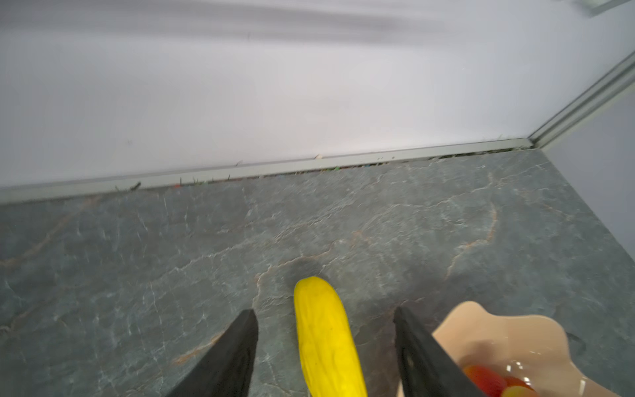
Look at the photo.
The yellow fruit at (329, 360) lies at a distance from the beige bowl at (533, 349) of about 225 millimetres.
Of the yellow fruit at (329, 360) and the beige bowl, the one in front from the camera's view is the yellow fruit.
